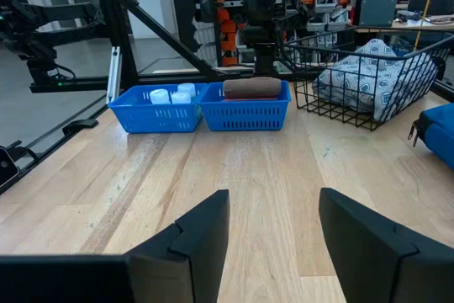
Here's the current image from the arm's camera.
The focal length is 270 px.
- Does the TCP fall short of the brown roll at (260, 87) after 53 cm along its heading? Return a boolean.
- False
